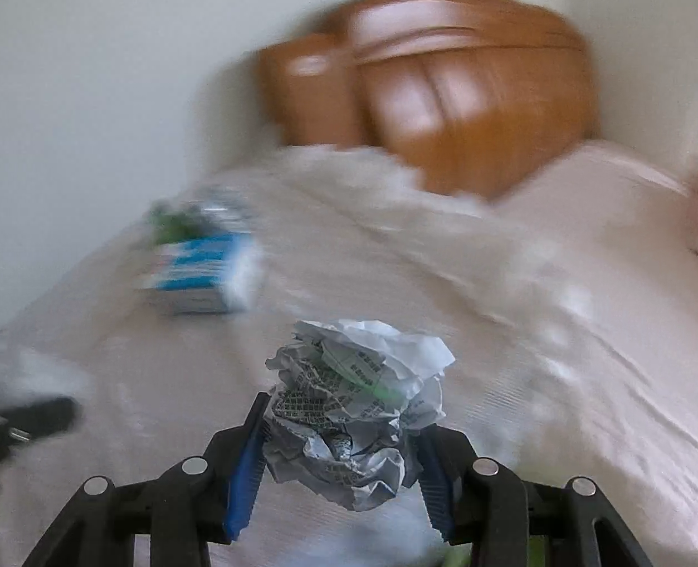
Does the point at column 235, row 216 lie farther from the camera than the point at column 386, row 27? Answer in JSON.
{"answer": false}
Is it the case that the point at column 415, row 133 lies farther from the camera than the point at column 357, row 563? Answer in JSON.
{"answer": true}
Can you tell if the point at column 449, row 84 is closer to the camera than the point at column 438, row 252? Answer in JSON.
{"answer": false}
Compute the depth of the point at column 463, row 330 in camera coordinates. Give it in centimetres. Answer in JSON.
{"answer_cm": 23.9}
